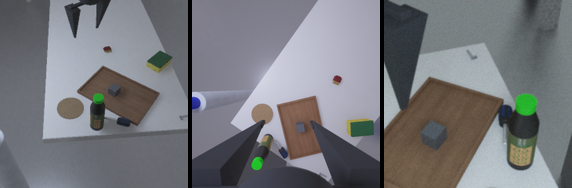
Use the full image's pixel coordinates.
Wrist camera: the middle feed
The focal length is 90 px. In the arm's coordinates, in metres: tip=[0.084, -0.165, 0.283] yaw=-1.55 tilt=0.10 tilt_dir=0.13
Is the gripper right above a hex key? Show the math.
Hex key: at (323, 175)
Where the gripper would land: (288, 102)
Offset right in the picture ≈ 0.163 m
Offset up in the picture ≈ -0.330 m
Picture right, in the arm's axes = (cos(yaw), sin(yaw)) = (cos(-1.55), sin(-1.55)) = (0.021, -1.000)
Picture up, in the arm's axes = (-sin(yaw), cos(yaw)) = (1.000, 0.021)
Move = offset right × picture right + offset up × picture up = 0.163 × (0.021, -1.000) + (-0.330) × (1.000, 0.021) = (-0.327, -0.170) m
New position = tip + move = (0.084, -0.165) + (-0.327, -0.170) = (-0.243, -0.335) m
Length of the move = √((-0.327)² + (-0.170)²) = 0.369 m
Lined up (within 0.02 m)? 0.369 ≥ 0.02, so no
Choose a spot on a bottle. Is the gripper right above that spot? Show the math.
Bottle: at (262, 151)
Where the gripper would land: (288, 102)
Offset right in the picture ≈ -0.083 m
Offset up in the picture ≈ -0.147 m
Picture right, in the arm's axes = (cos(yaw), sin(yaw)) = (cos(-1.55), sin(-1.55)) = (0.021, -1.000)
Picture up, in the arm's axes = (-sin(yaw), cos(yaw)) = (1.000, 0.021)
Move = offset right × picture right + offset up × picture up = -0.083 × (0.021, -1.000) + (-0.147) × (1.000, 0.021) = (-0.149, 0.080) m
New position = tip + move = (0.084, -0.165) + (-0.149, 0.080) = (-0.065, -0.085) m
Length of the move = √((-0.149)² + 0.080²) = 0.169 m
Lined up (within 0.02 m)? 0.169 ≥ 0.02, so no
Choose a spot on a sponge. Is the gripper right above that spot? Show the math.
Sponge: at (360, 127)
Where the gripper would land: (288, 102)
Offset right in the picture ≈ 0.300 m
Offset up in the picture ≈ -0.094 m
Picture right, in the arm's axes = (cos(yaw), sin(yaw)) = (cos(-1.55), sin(-1.55)) = (0.021, -1.000)
Picture up, in the arm's axes = (-sin(yaw), cos(yaw)) = (1.000, 0.021)
Move = offset right × picture right + offset up × picture up = 0.300 × (0.021, -1.000) + (-0.094) × (1.000, 0.021) = (-0.088, -0.302) m
New position = tip + move = (0.084, -0.165) + (-0.088, -0.302) = (-0.004, -0.467) m
Length of the move = √((-0.088)² + (-0.302)²) = 0.315 m
Lined up (within 0.02 m)? 0.315 ≥ 0.02, so no
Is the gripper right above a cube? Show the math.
Cube: at (300, 127)
Where the gripper would land: (288, 102)
Offset right in the picture ≈ 0.049 m
Offset up in the picture ≈ -0.095 m
Picture right, in the arm's axes = (cos(yaw), sin(yaw)) = (cos(-1.55), sin(-1.55)) = (0.021, -1.000)
Picture up, in the arm's axes = (-sin(yaw), cos(yaw)) = (1.000, 0.021)
Move = offset right × picture right + offset up × picture up = 0.049 × (0.021, -1.000) + (-0.095) × (1.000, 0.021) = (-0.094, -0.051) m
New position = tip + move = (0.084, -0.165) + (-0.094, -0.051) = (-0.010, -0.216) m
Length of the move = √((-0.094)² + (-0.051)²) = 0.107 m
Lined up (within 0.02 m)? 0.107 ≥ 0.02, so no
